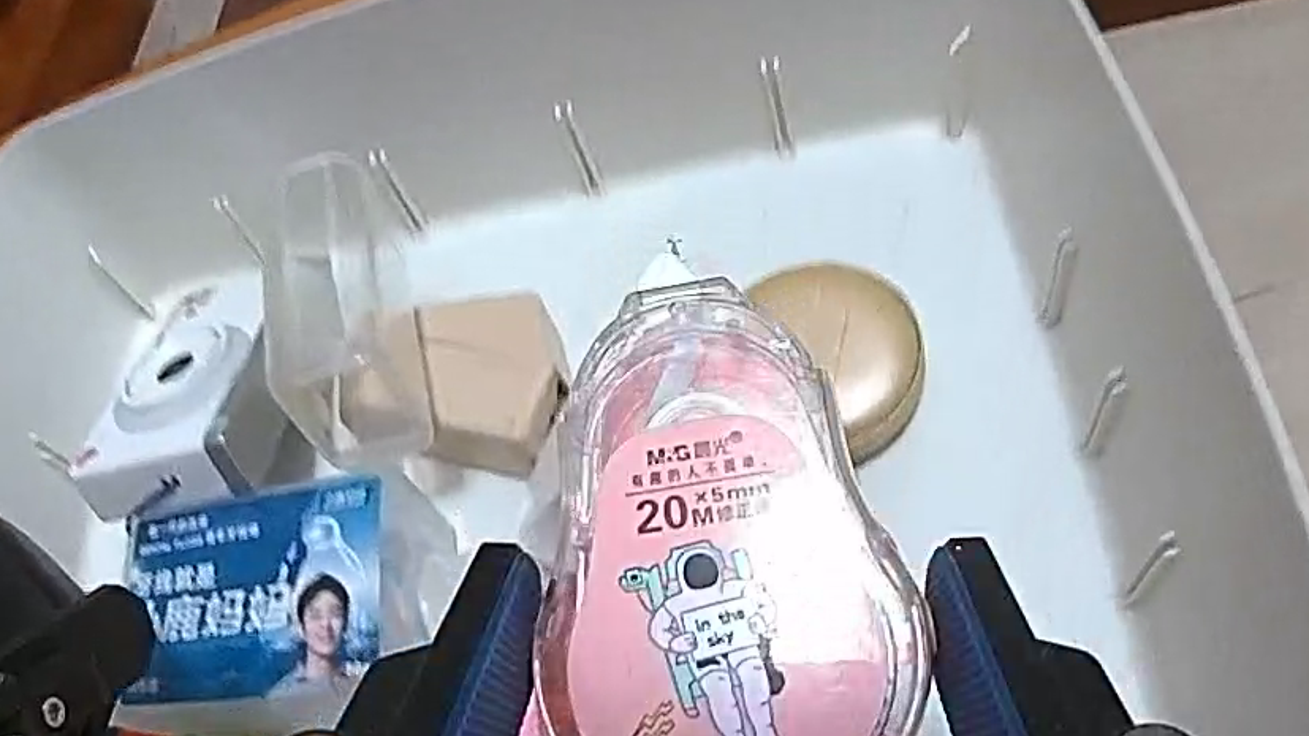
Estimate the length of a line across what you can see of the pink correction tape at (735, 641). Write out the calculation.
Actual size ≈ 4.2 cm
Edges: (562, 548), (917, 590)
Apparent size = sqrt((917 - 562)^2 + (590 - 548)^2) = 357 px
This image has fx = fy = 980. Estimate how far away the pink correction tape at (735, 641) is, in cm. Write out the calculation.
Depth = focal length * actual size / apparent size = 980 * 4.2 / 357 = 11.5 cm
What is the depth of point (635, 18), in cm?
24.6
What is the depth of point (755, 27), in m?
0.252
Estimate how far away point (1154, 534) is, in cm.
18.2
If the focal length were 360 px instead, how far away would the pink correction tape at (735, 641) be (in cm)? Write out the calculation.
Depth = focal length * actual size / apparent size = 360 * 4.2 / 357 = 4.2 cm
